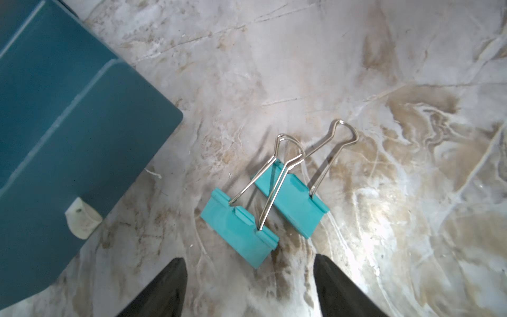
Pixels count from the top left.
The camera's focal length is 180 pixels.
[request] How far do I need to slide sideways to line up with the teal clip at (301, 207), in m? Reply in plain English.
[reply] The horizontal offset in the image from the tool tip to the teal clip at (301, 207) is 0.033 meters right.
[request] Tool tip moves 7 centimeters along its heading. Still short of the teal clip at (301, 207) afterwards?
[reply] No.
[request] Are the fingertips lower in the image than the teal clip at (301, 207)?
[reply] Yes.
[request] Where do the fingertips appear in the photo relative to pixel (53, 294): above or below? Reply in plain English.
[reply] The fingertips appear above pixel (53, 294) in the photo.
